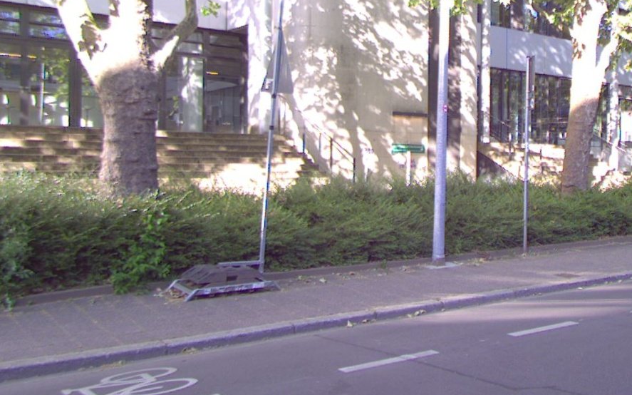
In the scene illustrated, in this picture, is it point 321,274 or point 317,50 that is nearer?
point 321,274

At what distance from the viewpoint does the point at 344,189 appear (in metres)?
11.7

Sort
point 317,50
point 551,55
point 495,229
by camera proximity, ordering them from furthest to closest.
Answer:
point 551,55
point 317,50
point 495,229

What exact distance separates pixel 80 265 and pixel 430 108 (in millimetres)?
14224

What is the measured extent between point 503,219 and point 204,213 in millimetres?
5286

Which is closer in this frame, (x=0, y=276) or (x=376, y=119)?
(x=0, y=276)

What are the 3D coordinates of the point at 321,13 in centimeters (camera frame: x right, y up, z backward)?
(19, 478, -1907)

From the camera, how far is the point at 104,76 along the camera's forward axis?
8.83 meters

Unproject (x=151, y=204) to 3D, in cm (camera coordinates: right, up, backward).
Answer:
(-189, -7, -871)

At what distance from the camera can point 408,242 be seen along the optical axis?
1054 centimetres

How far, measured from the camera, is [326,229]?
10.0 meters

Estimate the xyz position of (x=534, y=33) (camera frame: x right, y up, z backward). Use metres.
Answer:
(9.62, 6.96, -29.92)

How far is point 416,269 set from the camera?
980 cm

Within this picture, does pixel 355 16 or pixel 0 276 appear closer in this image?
pixel 0 276

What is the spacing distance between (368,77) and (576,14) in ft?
24.3

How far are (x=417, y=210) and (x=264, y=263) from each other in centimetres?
296

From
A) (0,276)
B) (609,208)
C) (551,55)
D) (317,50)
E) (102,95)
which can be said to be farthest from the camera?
(551,55)

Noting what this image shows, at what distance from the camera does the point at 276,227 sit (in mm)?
9588

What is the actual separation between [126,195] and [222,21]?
14.8 metres

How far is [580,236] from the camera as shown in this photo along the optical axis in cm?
1255

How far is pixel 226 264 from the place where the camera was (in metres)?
8.45

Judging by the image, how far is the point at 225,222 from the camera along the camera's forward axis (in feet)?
30.2

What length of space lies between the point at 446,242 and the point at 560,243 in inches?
113
